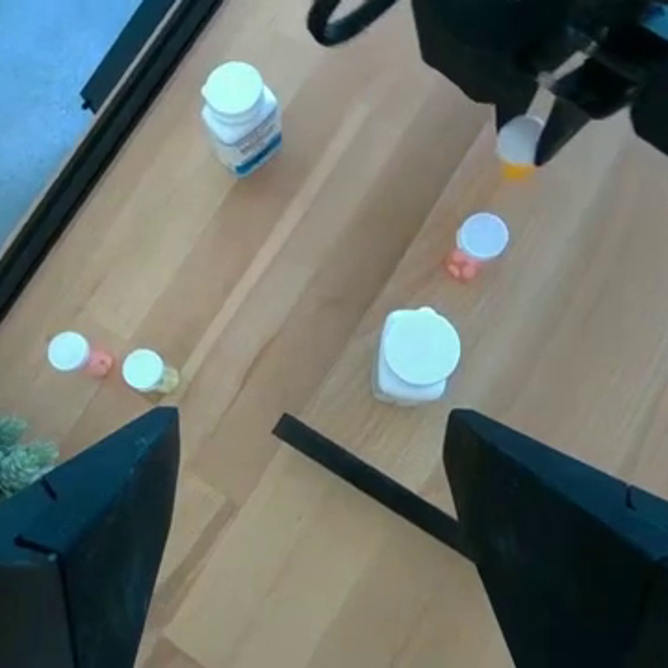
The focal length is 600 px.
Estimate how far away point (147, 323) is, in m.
0.470
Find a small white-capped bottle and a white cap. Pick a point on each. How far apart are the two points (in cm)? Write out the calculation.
Small white-capped bottle: pixel (242, 112), depth ≈ 40.2 cm
White cap: pixel (423, 346), depth ≈ 31.3 cm
Offset in the image plane ≈ 18.4 cm
Depth offset = 40.2 − 31.3 = 8.9 cm
Total distance = √(offset in the image plane² + depth offset²) = √(18.4² + 8.9²) = 20.4 cm
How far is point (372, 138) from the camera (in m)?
0.475
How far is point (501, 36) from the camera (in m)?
0.228
